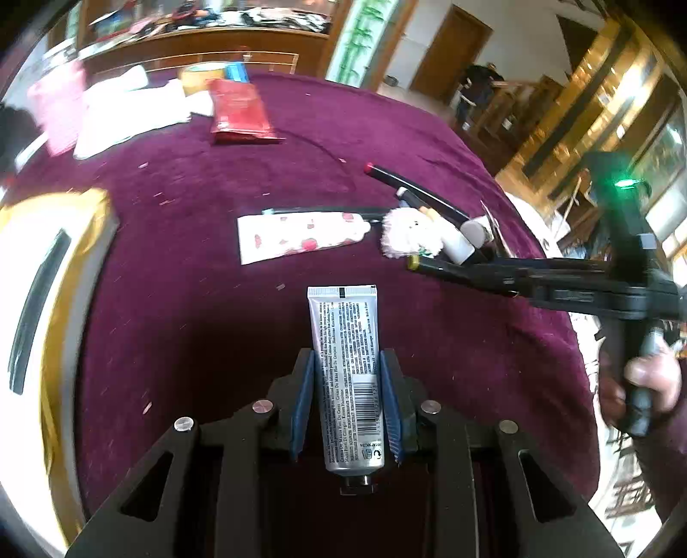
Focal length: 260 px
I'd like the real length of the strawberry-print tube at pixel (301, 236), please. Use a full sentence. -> The longest visible dimension of the strawberry-print tube at pixel (301, 236) is 10.1 centimeters.
